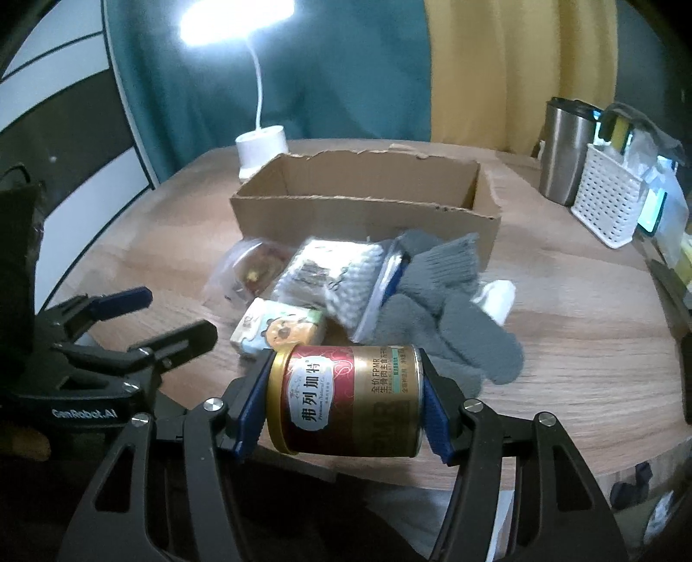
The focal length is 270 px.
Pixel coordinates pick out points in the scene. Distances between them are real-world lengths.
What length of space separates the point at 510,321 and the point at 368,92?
50.5 cm

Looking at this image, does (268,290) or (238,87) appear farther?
(238,87)

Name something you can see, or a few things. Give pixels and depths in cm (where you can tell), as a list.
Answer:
- open cardboard box (368, 216): 21.0 cm
- white perforated basket (610, 203)
- steel tumbler (565, 151)

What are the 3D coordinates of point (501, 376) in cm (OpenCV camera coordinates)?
(9.0, 5.4, 12.6)

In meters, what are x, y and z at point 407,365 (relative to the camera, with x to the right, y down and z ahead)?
(0.025, 0.033, 0.098)

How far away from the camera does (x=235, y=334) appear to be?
0.192 metres

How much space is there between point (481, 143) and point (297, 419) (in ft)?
1.982

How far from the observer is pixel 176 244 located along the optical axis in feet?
1.069

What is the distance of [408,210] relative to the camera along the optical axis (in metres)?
0.197

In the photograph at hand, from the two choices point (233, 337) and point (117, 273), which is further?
point (117, 273)

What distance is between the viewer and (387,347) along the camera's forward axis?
4.34 inches

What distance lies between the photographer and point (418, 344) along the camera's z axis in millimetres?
158

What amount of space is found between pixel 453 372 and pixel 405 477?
2.89 inches

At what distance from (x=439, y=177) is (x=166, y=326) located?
34.4cm

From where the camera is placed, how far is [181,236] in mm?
338

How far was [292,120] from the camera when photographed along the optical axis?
1.754ft

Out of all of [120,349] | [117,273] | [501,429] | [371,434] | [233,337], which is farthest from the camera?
[117,273]

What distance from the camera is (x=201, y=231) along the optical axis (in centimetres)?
33.8
